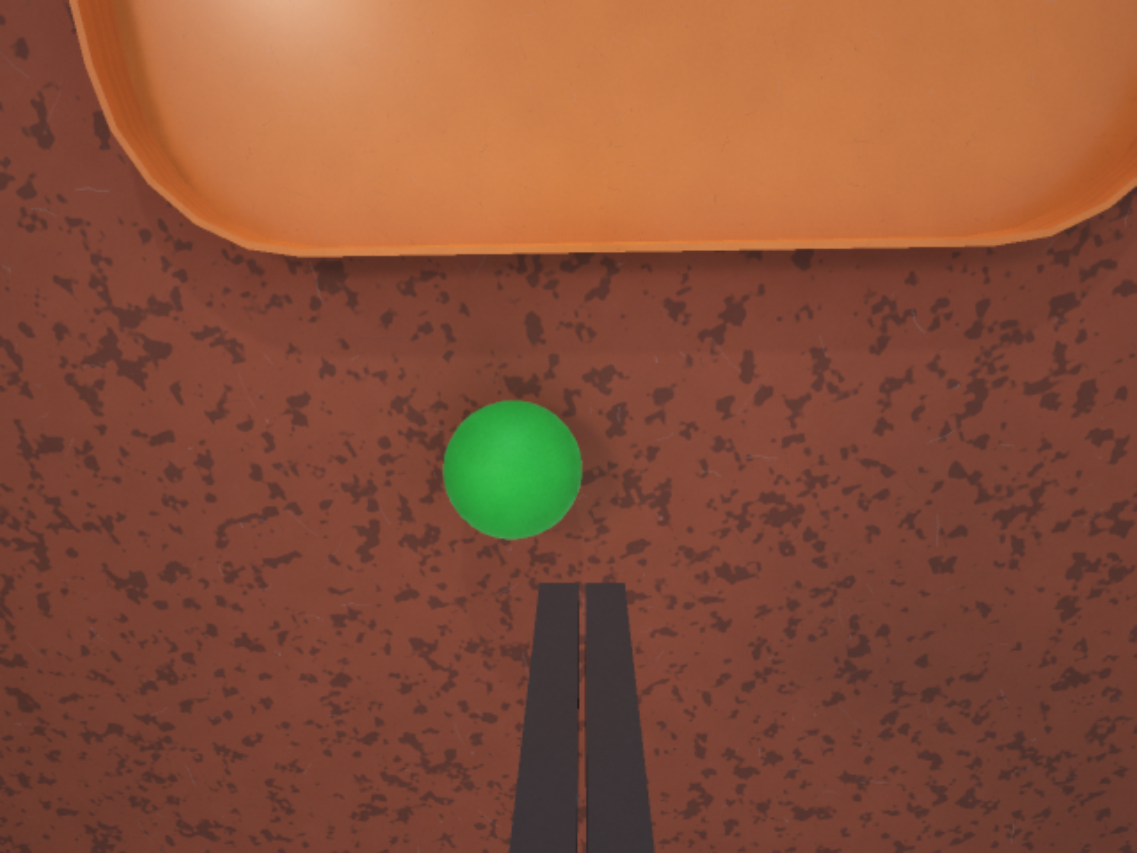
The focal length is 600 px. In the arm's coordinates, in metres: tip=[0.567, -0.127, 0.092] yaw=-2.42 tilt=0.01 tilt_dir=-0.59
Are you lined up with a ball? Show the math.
Ball: at (512, 470)
Spot straight below the gripper: (583, 372)
Offset right in the picture ≈ -0.020 m
Offset up in the picture ≈ -0.016 m
Picture right, in the arm's axes = (cos(yaw), sin(yaw)) = (cos(-2.42), sin(-2.42)) = (-0.751, -0.661)
Picture up, in the arm's axes = (-sin(yaw), cos(yaw)) = (0.661, -0.751)
Move = offset right × picture right + offset up × picture up = -0.020 × (-0.751, -0.661) + (-0.016) × (0.661, -0.751) = (0.004, 0.025) m
New position = tip + move = (0.567, -0.127) + (0.004, 0.025) = (0.571, -0.102) m
Distance to move = √(0.004² + 0.025²) = 0.025 m
Lined up (within 0.02 m)? 0.025 ≥ 0.02, so no
